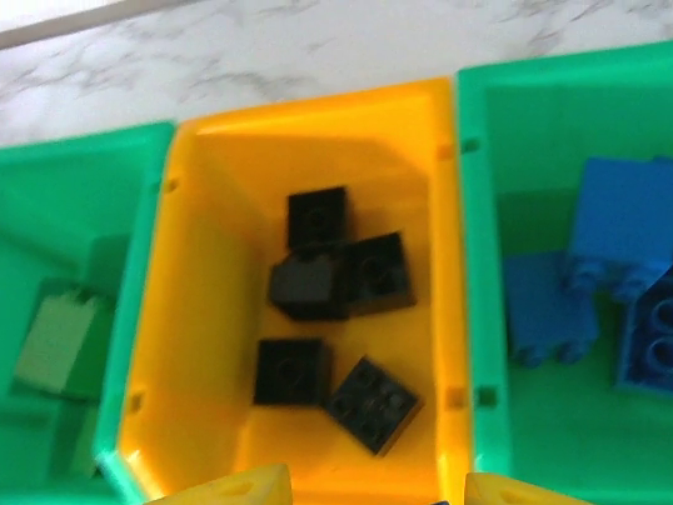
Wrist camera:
A gripper sweeps horizontally across the image from the right edge to the left edge. Which does it pass first, the small black studded plastic brick at (294,368) or the blue brick at (669,325)?
(A) the blue brick
(B) the small black studded plastic brick
-> A
Is the part of the yellow-orange bin at (194,430) lost if only the right half of the frame is kept?
(A) yes
(B) no
-> A
If I put my fingers on the right side of the small black studded plastic brick at (294,368), from the camera's view, are they between the small black studded plastic brick at (294,368) and the blue brick at (669,325)?
(A) yes
(B) no
-> A
